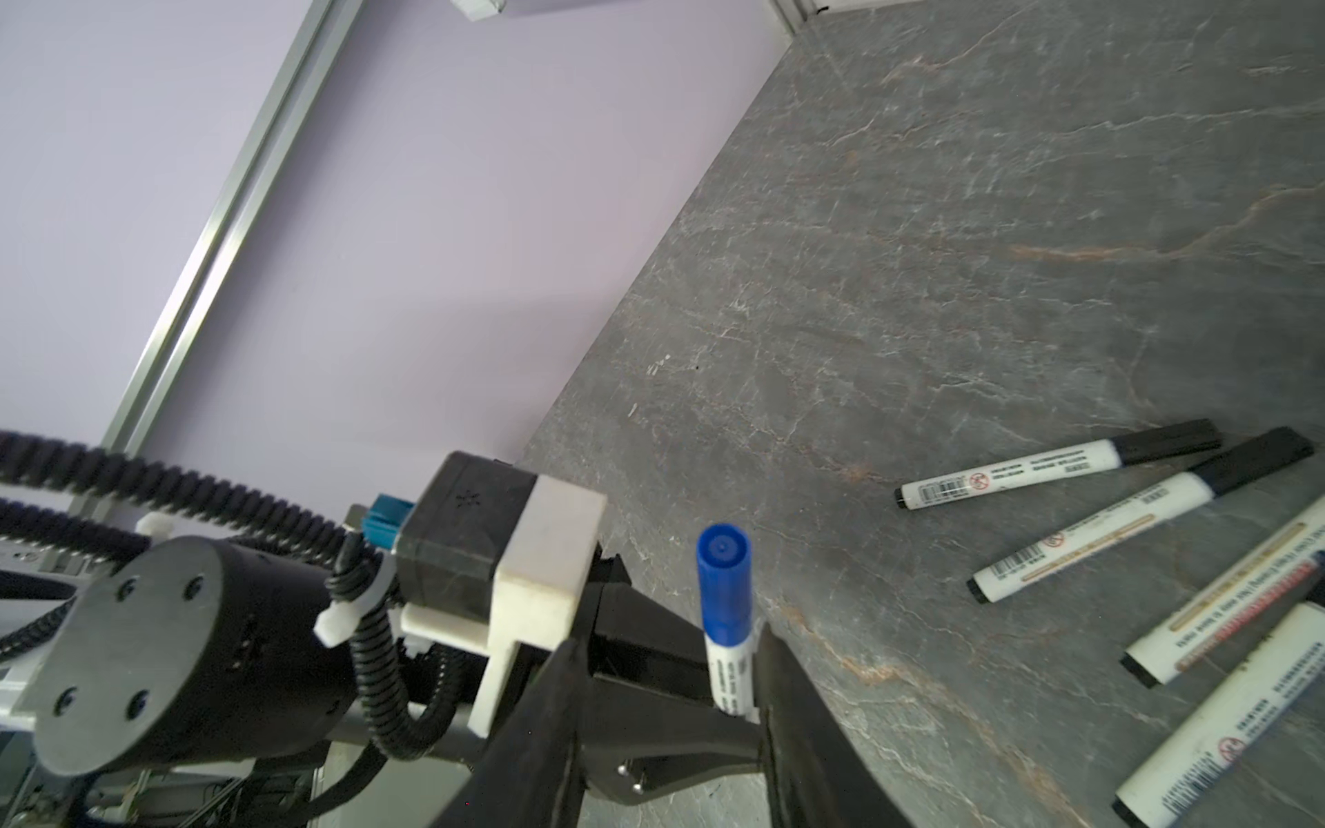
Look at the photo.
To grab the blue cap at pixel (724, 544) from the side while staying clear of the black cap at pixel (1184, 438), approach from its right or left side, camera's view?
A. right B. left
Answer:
B
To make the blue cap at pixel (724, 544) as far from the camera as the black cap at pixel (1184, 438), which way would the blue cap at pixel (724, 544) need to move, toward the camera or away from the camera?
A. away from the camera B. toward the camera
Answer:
A
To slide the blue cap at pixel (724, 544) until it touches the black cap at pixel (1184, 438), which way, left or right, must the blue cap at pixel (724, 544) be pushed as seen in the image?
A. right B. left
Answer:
A
